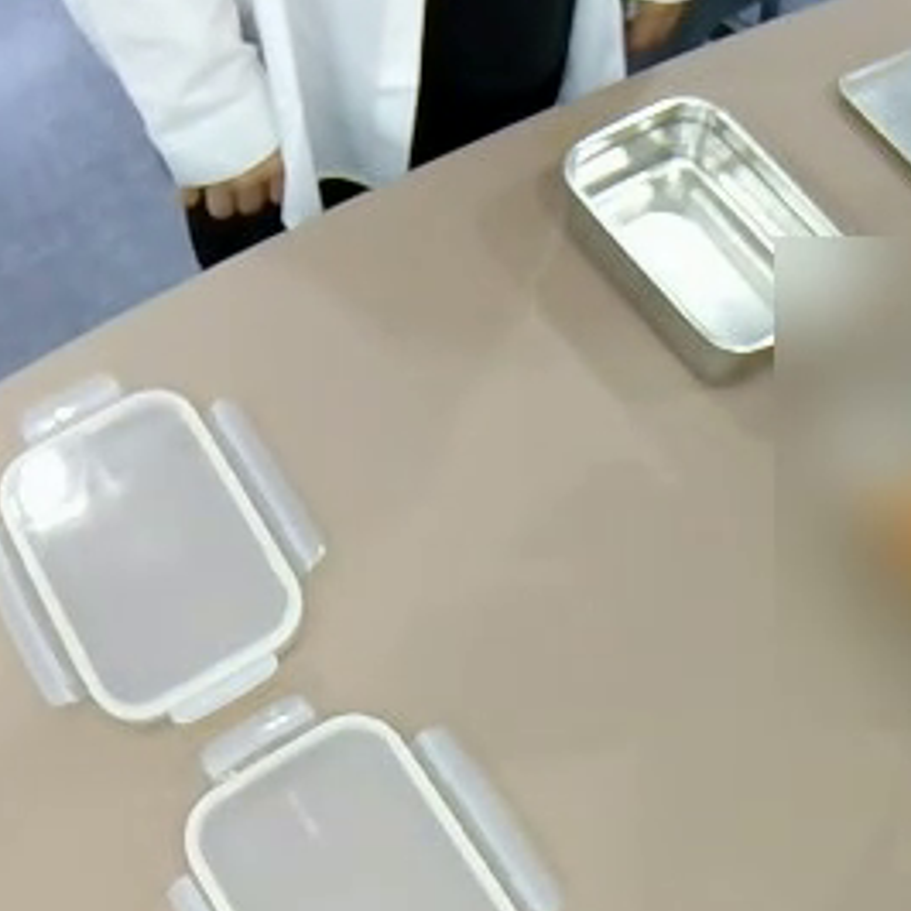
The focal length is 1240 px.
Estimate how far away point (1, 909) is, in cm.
60.3
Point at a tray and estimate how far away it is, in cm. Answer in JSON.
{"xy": [683, 203], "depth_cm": 81.1}
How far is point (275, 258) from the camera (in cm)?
75.9
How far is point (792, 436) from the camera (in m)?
0.742
